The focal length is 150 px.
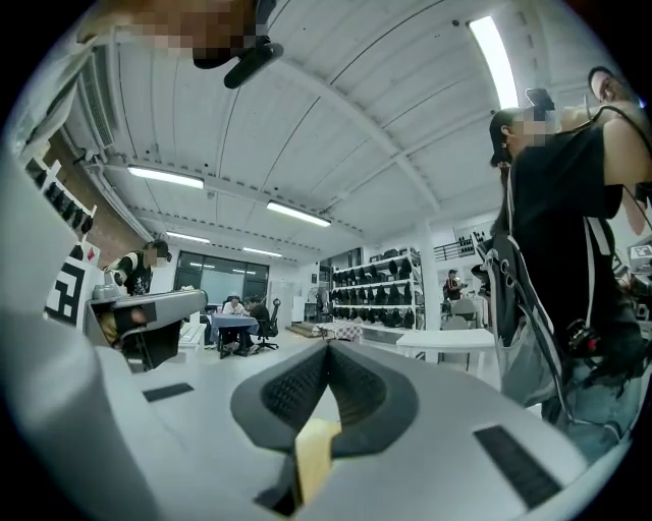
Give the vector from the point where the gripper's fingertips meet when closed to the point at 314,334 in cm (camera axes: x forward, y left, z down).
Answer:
(286.4, 29.0, 137.1)

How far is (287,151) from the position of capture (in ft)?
5.552

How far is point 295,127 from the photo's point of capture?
1.376 metres

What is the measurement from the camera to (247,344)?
2.700 meters

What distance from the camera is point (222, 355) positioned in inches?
89.38

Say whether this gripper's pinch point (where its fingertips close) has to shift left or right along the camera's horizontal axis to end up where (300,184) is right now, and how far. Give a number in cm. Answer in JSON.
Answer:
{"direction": "left", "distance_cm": 46.6}

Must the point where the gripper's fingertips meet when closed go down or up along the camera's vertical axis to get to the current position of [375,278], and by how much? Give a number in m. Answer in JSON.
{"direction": "down", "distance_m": 0.219}

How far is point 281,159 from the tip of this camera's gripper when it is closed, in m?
2.359

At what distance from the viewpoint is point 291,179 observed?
2215 mm

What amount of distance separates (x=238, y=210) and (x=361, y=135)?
276.0 centimetres

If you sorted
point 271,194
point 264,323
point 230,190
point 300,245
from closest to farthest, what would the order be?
point 230,190 < point 271,194 < point 264,323 < point 300,245

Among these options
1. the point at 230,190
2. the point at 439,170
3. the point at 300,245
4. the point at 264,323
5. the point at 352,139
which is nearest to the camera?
the point at 352,139

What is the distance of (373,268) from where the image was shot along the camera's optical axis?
3017mm

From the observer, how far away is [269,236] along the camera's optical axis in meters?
4.291

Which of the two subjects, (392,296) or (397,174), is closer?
(397,174)

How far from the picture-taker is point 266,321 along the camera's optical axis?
298.7cm

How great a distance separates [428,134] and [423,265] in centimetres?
214.5

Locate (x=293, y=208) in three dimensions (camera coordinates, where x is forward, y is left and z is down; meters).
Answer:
(2.409, 0.576, -0.937)

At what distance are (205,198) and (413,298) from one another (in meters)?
4.233

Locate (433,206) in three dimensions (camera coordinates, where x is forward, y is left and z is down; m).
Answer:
(2.391, -1.915, -1.078)

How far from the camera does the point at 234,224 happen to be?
3513 mm

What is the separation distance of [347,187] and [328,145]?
87.0 cm

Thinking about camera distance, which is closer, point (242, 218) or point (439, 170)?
point (439, 170)

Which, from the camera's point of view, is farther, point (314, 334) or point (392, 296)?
point (314, 334)

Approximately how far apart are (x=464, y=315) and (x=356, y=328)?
2032 mm

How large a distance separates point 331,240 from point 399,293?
2.643 meters

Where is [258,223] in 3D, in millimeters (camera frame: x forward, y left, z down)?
(3529, 1745, -1026)
